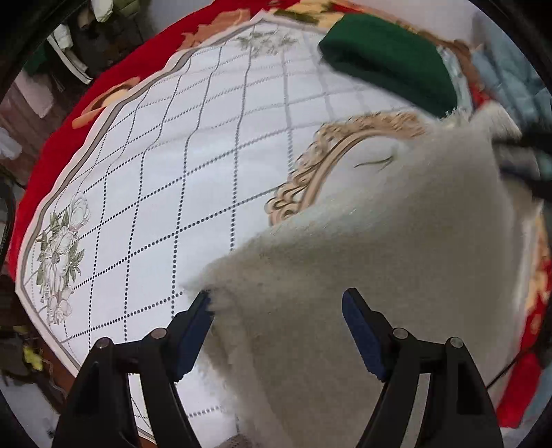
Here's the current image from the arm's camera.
Point (150, 343): more than 4.3cm from the lens or not? Write 1 for yes and 0 for no.
1
Depth to point (208, 76), please.
23.4cm.
How far is point (150, 343) to point (235, 161)?
17.4cm.
How far back from the lens is point (374, 88)?
24.2cm.
From the camera, how far is point (168, 232)?
17.6cm.
Which is nearer in depth, point (315, 356) or point (235, 161)?
Point (315, 356).
What distance separates point (124, 192) from the camera?
18.5cm.
